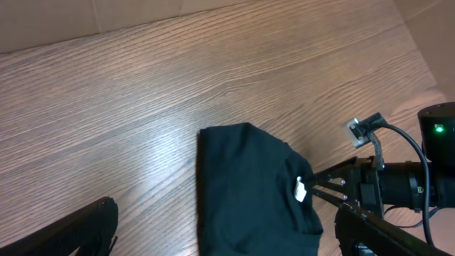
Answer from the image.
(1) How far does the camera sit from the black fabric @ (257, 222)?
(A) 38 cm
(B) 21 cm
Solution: (A) 38 cm
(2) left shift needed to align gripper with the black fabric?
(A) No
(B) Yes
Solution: (A) No
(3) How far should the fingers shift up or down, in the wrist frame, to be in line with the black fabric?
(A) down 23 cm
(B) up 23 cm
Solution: (A) down 23 cm
